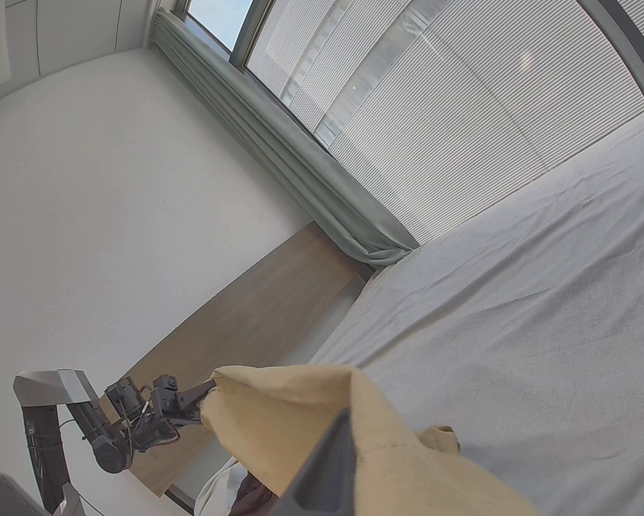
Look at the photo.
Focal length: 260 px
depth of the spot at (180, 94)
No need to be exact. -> About 1.6 m.
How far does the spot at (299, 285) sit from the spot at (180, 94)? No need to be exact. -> About 1.5 m.
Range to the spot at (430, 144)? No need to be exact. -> About 1.1 m.
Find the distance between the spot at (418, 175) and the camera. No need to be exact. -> About 1.2 m.
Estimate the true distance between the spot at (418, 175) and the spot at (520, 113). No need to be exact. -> About 0.6 m.
